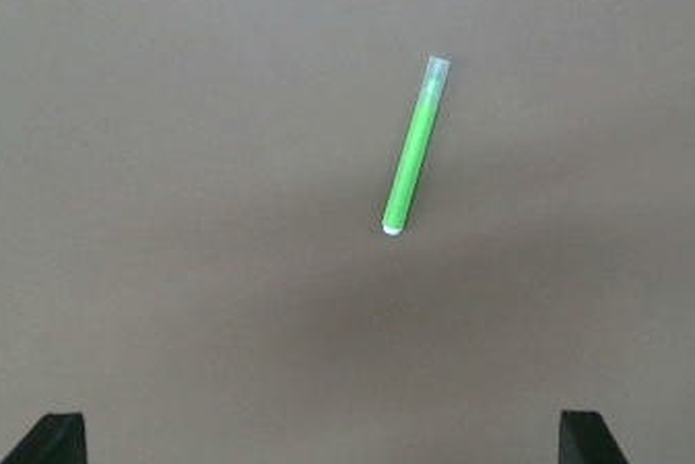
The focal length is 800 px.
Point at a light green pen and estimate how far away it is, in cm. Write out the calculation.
Position in the image: (413, 155)
Opposite edges: (391, 234), (440, 57)
Span in the image = √((440 - 391)² + (234 - 57)²) = 184 px
Actual span ≈ 13.2 cm
Depth = focal length × actual span / span in the image = 800 × 13.2 / 184 = 57.4 cm
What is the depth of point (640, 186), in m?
0.574
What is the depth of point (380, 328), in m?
0.599
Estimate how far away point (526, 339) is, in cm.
59.6
